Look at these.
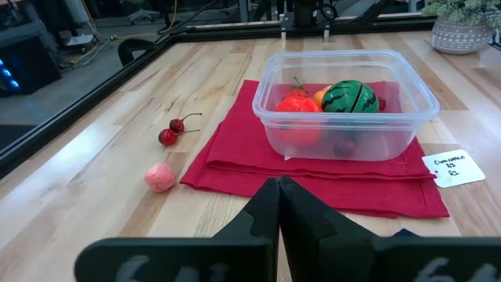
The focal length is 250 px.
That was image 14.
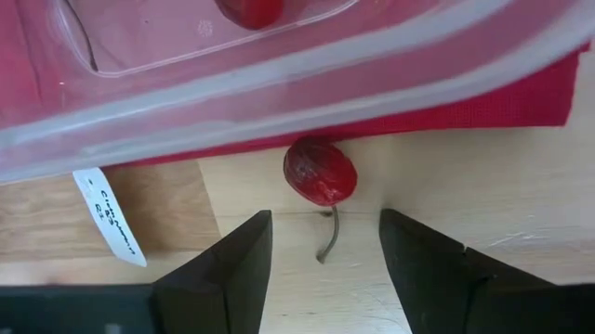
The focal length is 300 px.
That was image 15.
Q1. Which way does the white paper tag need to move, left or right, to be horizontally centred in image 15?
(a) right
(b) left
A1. (a) right

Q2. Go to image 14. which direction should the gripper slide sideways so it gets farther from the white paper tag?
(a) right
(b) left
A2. (b) left

